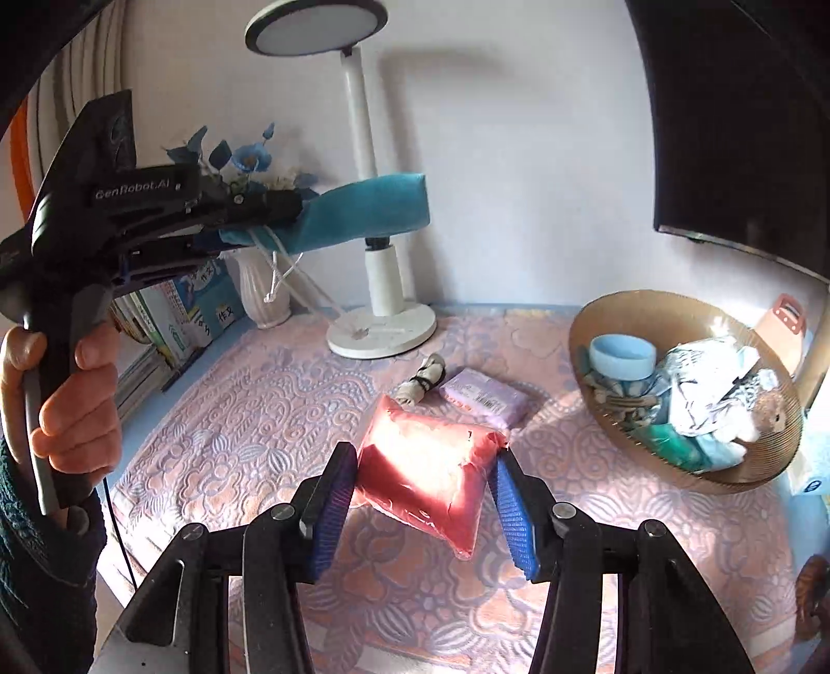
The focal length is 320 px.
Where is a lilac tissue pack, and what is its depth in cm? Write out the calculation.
Position in the image: (485, 397)
Edges: (445, 381), (523, 418)
Apparent size = √((523 - 445)² + (418 - 381)²) = 86 px
Actual size ≈ 8.6 cm
Distance = focal length × actual size / apparent size = 320 × 8.6 / 86 = 32.0 cm
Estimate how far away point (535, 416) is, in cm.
29.3
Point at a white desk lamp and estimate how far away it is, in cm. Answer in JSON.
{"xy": [382, 322], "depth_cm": 45.9}
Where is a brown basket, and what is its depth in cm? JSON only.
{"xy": [649, 317], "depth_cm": 31.0}
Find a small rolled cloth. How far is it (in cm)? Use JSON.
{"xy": [423, 384], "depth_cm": 32.4}
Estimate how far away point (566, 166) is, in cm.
33.9
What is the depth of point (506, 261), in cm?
45.6
